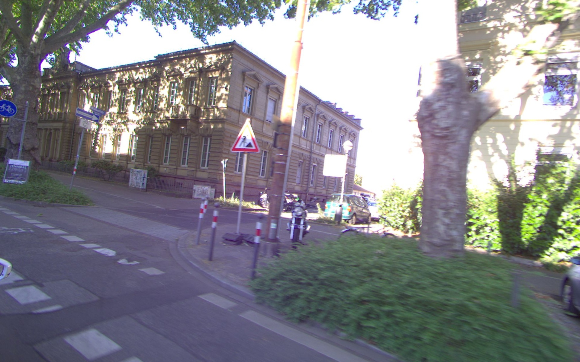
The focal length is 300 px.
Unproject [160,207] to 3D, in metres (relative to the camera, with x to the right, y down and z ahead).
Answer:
(-5.94, 0.80, 13.51)

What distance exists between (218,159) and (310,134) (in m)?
12.0

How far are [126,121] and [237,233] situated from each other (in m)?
24.0

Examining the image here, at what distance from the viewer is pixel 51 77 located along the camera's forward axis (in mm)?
33541

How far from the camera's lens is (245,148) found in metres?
7.43

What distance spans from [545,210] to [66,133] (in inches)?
1560

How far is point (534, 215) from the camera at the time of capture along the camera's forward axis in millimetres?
9386

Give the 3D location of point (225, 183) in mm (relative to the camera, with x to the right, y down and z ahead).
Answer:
(-4601, -391, 20839)

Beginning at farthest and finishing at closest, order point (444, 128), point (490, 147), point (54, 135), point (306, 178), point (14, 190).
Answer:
1. point (54, 135)
2. point (306, 178)
3. point (490, 147)
4. point (14, 190)
5. point (444, 128)

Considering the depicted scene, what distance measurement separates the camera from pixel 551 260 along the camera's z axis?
30.3 ft

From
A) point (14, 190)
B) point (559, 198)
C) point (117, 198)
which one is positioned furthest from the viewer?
point (117, 198)

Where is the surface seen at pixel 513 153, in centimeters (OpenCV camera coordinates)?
(793, -122, 1064)

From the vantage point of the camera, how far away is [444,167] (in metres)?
4.36

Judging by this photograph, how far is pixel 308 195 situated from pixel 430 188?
2596 cm

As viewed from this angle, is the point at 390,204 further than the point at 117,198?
No

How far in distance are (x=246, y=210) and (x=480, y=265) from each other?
1418cm

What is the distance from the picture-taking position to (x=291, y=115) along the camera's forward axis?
628 cm

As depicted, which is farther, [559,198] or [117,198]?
[117,198]

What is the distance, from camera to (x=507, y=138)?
13.0 m

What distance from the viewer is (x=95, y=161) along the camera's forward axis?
2957 cm

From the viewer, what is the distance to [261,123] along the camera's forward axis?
23639 millimetres

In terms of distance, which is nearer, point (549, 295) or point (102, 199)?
point (549, 295)

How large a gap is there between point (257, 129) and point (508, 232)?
17615 millimetres
